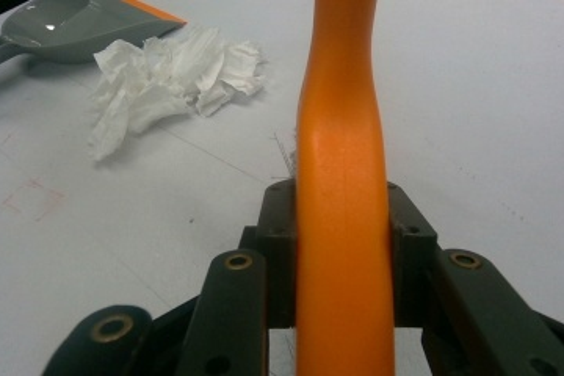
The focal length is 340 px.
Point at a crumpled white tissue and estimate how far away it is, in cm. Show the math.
Pixel: (173, 71)
Endpoints: (95, 106), (249, 41)
Size in the image = √((249 − 95)² + (106 − 41)²) = 167 px
Physical size ≈ 13.7 cm
Distance = focal length × physical size ÷ size in the image = 340 × 13.7 ÷ 167 = 27.9 cm
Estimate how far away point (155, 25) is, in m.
0.366
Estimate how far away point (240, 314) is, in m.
0.056
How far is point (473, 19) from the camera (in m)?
0.308
